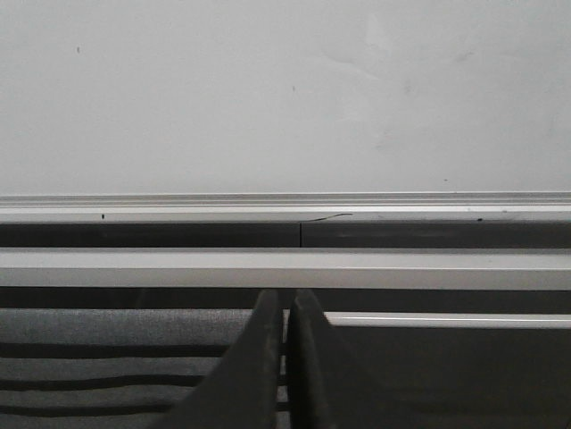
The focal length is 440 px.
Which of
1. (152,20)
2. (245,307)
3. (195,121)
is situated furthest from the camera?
(245,307)

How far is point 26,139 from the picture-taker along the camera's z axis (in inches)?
9.94

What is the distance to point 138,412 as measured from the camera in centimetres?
35.7

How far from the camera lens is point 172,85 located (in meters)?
0.23

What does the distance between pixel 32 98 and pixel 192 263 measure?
0.13m

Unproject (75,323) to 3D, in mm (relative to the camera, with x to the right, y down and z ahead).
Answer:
(-144, 87, 303)

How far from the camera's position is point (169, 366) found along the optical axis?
1.060ft

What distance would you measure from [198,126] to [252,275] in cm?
9.8

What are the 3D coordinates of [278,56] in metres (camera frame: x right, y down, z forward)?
(-0.004, -0.068, 0.216)

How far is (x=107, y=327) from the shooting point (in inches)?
12.03

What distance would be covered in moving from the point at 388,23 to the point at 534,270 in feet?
0.56

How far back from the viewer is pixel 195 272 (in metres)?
0.28

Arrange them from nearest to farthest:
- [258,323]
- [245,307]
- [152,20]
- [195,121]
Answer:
[258,323]
[152,20]
[195,121]
[245,307]

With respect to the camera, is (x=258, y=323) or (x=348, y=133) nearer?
(x=258, y=323)

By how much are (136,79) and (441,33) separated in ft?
0.49

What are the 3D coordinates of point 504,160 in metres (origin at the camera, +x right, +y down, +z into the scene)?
(0.115, -0.019, 0.233)

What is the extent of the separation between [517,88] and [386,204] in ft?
0.28

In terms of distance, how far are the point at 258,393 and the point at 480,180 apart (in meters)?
0.21

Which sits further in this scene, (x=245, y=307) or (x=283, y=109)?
(x=245, y=307)

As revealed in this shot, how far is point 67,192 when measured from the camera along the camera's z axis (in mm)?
270

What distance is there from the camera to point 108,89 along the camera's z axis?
9.15 inches

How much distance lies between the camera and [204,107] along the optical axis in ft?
0.77

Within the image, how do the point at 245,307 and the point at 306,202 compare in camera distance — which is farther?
the point at 245,307
